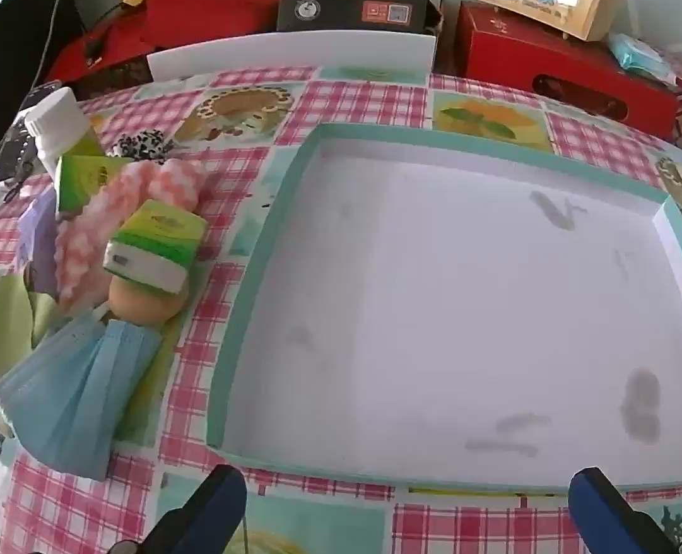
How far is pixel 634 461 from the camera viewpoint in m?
0.14

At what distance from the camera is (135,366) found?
18.5cm

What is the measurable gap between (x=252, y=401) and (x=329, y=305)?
0.07 meters

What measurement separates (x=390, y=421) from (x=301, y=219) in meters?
0.14

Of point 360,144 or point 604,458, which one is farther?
point 360,144

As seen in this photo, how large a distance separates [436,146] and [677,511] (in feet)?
0.94

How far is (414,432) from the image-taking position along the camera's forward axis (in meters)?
0.16

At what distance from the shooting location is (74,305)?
195mm

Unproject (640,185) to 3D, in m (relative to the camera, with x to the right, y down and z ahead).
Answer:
(0.232, -0.088, 0.238)

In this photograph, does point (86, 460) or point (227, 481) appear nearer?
point (227, 481)

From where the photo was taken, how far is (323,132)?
0.27m

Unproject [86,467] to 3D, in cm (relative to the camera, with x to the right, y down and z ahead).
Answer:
(-13.5, 8.5, 14.9)

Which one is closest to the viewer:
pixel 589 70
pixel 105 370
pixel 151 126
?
pixel 105 370

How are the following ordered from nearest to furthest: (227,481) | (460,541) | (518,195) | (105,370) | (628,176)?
(227,481)
(460,541)
(105,370)
(518,195)
(628,176)

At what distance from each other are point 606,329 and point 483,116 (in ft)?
0.77

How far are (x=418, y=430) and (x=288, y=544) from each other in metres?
0.08

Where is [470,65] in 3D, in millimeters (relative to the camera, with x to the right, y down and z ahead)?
(152, -285, 434)

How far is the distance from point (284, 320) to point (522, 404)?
0.13m

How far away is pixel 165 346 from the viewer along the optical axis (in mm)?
204

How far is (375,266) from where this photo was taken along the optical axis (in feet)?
0.73

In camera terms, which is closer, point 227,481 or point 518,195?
point 227,481

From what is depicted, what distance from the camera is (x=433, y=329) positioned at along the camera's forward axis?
0.643ft

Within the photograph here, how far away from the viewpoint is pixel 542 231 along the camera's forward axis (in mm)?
237
